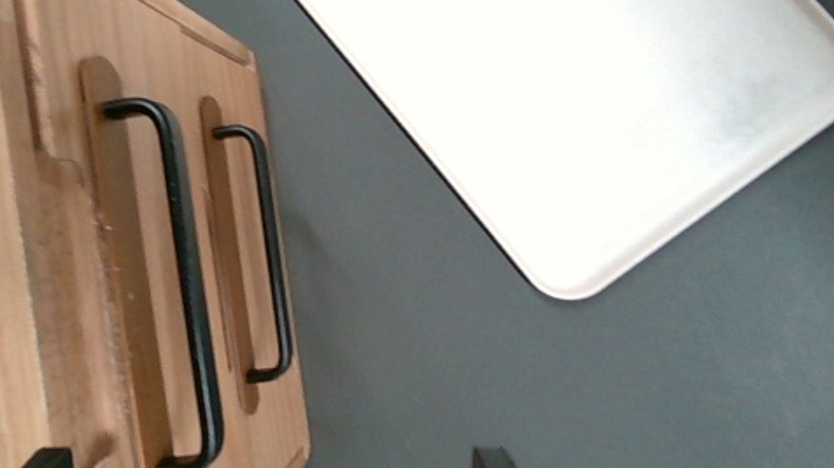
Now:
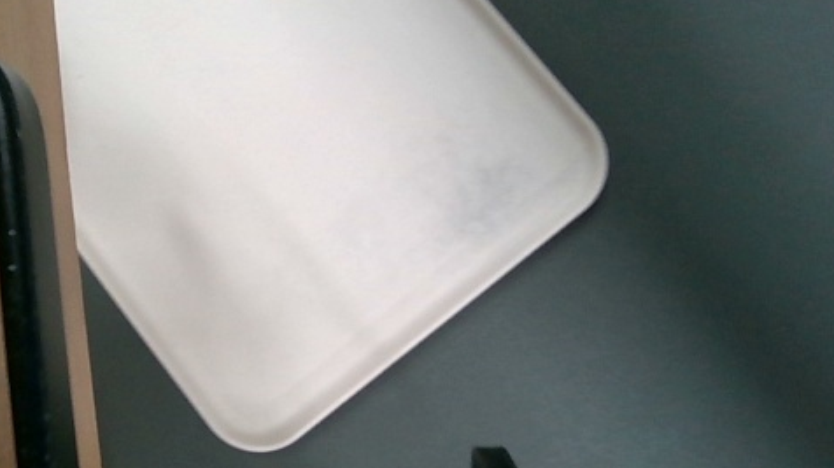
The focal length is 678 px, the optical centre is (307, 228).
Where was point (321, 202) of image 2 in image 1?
[616, 113]
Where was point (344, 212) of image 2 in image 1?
[635, 121]
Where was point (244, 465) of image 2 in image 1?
[554, 308]
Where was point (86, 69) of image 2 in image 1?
[427, 17]
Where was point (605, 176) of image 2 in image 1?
out of view
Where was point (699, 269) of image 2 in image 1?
out of view
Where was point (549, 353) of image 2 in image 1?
[804, 226]
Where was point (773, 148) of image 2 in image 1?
out of view
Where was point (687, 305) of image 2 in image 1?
out of view
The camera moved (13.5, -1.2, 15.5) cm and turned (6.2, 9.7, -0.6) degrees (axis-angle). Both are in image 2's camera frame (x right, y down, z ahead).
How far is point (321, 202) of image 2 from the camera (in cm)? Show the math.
Match in image 1: (616, 113)
Lens distortion: small
Corrected for the turn = (616, 113) rotated by (-6.2, -9.7, 0.6) degrees = (484, 194)
Disparity in x = 484 - 321 = 163 px
Pixels from centre = 484 - 307 = 177 px
Depth = (focal length · move right - pixels from centre · move ahead) / disparity = (678 · 13.5 - 177 · 15.5) / 163 = (9153 - 2743.5) / 163 = 6409.5 / 163 = 39.3 cm
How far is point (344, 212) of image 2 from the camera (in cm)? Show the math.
Match in image 1: (635, 121)
Lens distortion: small
Corrected for the turn = (635, 121) rotated by (-6.2, -9.7, 0.6) degrees = (501, 202)
Disparity in x = 501 - 344 = 157 px
Pixels from centre = 501 - 307 = 194 px
Depth = (focal length · move right - pixels from centre · move ahead) / disparity = (678 · 13.5 - 194 · 15.5) / 157 = (9153 - 3007) / 157 = 6146 / 157 = 39.1 cm
